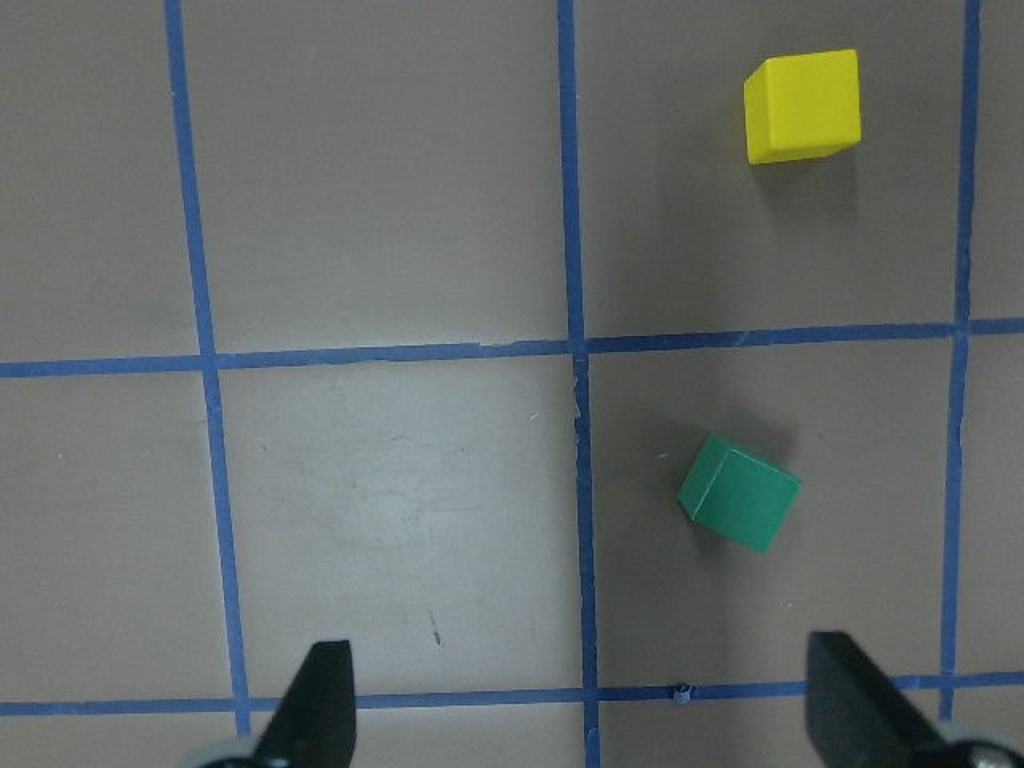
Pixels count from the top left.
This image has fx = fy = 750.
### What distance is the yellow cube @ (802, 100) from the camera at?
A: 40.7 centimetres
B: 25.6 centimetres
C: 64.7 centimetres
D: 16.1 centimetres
A

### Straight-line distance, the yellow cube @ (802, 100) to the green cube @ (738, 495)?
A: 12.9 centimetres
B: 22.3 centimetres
B

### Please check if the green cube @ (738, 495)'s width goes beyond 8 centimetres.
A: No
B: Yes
A

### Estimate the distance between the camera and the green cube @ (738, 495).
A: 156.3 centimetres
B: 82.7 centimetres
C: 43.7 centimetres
C

